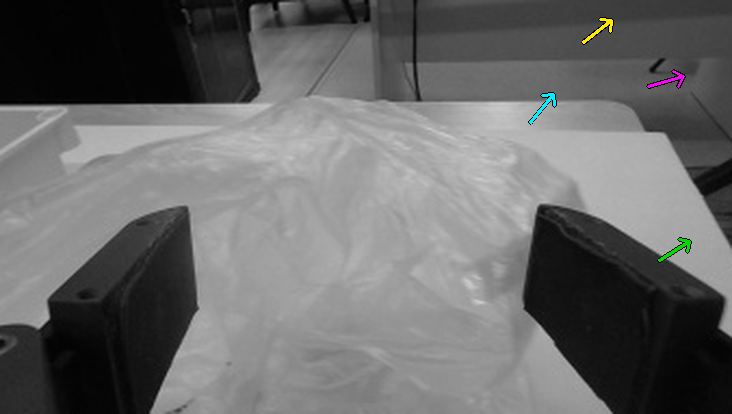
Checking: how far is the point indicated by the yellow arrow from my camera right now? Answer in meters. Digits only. 1.36
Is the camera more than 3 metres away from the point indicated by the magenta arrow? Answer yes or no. No.
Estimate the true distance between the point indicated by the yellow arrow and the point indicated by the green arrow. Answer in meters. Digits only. 1.32
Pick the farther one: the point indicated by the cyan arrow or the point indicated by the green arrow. point indicated by the cyan arrow
